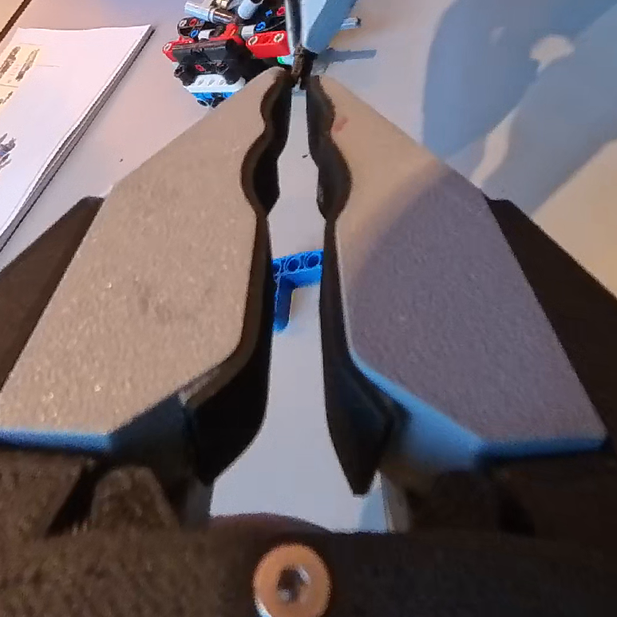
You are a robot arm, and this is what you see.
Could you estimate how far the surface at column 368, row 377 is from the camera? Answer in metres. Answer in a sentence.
By my estimate, the surface at column 368, row 377 is 0.074 meters from the camera.
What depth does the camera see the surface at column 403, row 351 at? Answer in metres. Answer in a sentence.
The surface at column 403, row 351 appears at a camera distance of 0.077 meters.
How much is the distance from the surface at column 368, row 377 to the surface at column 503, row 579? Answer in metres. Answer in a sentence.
In the real scene, the surface at column 368, row 377 and the surface at column 503, row 579 are separated by 0.023 meters, point to point.
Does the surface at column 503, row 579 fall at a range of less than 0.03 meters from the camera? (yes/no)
No.
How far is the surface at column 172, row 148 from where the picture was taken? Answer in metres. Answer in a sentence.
In this image, the depth of the surface at column 172, row 148 is roughly 0.102 meters.
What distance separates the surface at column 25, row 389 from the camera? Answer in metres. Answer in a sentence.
The surface at column 25, row 389 appears at a camera distance of 0.073 meters.
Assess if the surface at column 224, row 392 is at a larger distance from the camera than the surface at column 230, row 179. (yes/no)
No.
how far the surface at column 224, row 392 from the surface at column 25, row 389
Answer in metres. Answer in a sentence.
distance from the surface at column 224, row 392 to the surface at column 25, row 389 is roughly 0.021 meters
